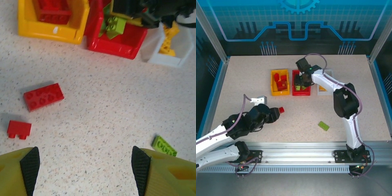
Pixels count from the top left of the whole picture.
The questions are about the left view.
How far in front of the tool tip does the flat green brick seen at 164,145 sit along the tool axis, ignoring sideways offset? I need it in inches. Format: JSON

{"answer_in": 8.5}

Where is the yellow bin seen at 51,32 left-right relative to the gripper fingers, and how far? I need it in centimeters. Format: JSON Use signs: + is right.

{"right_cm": -6.5}

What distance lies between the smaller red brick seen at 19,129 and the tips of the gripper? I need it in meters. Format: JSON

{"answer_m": 0.170}

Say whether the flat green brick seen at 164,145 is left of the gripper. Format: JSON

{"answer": false}

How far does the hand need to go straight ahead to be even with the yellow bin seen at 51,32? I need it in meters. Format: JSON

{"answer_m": 0.246}

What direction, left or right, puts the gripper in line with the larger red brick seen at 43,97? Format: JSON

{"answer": "left"}

